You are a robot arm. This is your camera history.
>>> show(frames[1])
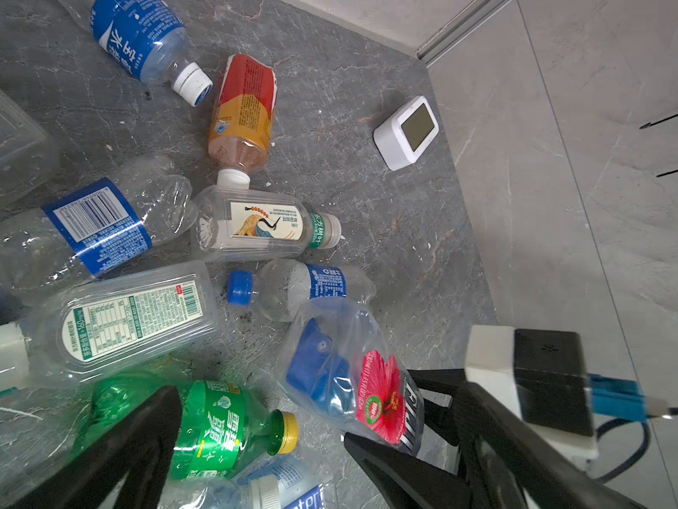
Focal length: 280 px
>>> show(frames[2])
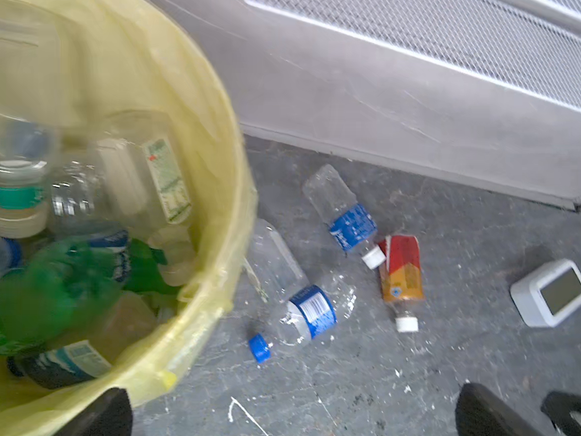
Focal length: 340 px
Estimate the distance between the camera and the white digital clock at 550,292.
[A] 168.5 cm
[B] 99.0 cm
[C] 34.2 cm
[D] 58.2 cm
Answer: [D]
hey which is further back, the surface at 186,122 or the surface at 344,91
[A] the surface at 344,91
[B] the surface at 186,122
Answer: [A]
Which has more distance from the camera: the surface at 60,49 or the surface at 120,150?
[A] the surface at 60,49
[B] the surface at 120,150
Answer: [B]
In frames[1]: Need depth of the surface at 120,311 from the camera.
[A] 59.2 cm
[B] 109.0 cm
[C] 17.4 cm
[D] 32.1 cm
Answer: [C]
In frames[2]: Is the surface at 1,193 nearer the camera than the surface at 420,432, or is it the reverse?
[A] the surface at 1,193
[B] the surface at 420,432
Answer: [A]
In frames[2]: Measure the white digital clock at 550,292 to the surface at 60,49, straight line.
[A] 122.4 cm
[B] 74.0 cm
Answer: [B]
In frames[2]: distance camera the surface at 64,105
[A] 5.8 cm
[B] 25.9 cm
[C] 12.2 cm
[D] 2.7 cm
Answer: [B]
